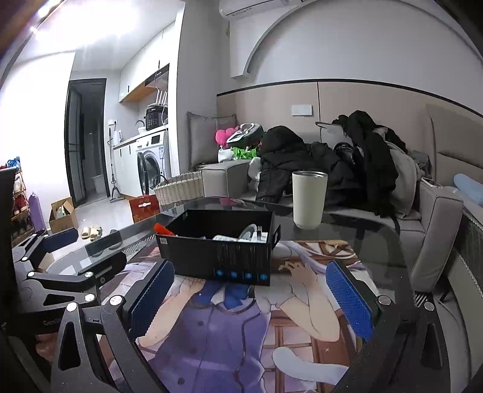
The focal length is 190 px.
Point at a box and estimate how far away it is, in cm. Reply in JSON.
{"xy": [217, 257], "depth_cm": 25.4}
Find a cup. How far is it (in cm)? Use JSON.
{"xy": [308, 199], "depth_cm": 40.5}
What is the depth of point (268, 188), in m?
0.92
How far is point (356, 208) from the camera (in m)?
0.78
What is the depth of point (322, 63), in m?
1.10
